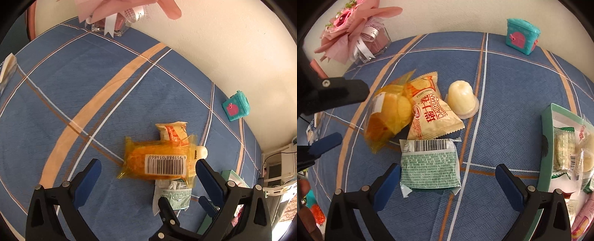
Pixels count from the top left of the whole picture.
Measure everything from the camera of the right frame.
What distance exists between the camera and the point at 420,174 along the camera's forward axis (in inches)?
3.95

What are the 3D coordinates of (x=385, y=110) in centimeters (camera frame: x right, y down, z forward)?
(-5.4, -1.7, 8.9)

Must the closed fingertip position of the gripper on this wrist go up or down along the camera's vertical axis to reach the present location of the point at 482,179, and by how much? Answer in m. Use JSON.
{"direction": "down", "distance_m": 0.018}

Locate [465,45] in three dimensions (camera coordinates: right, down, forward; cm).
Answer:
(4.1, -20.2, 21.3)

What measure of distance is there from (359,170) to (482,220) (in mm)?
193

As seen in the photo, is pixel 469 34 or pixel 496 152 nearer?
pixel 496 152

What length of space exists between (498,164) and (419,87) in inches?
5.28

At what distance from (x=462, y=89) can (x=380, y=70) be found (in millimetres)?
252

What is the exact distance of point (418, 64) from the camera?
20.4cm

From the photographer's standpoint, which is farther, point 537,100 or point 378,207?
point 537,100

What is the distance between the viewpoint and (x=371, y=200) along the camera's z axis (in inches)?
2.05

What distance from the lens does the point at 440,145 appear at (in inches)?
4.30

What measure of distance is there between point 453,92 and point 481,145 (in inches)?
2.72

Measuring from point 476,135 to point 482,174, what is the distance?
0.046m

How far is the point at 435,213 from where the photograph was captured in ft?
0.347

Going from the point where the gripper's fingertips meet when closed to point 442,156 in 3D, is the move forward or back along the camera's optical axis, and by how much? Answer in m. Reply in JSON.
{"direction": "back", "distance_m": 0.025}

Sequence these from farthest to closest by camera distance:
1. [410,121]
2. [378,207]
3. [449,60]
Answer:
[449,60], [410,121], [378,207]

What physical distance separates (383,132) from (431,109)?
5.8cm

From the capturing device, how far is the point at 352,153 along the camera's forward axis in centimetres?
15.2

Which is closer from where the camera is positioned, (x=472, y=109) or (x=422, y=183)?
(x=422, y=183)

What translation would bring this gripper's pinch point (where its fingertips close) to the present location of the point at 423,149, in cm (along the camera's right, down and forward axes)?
(-2.5, -1.8, -2.0)

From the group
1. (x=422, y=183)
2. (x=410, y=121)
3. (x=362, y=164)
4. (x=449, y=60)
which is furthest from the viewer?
(x=449, y=60)

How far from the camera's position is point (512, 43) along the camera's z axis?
0.189 metres

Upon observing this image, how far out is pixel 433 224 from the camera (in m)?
0.100

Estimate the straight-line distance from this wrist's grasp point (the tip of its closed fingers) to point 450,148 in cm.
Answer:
2.9

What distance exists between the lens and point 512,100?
0.143m

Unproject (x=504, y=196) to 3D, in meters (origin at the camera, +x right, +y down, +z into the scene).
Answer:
(0.065, 0.075, 0.101)
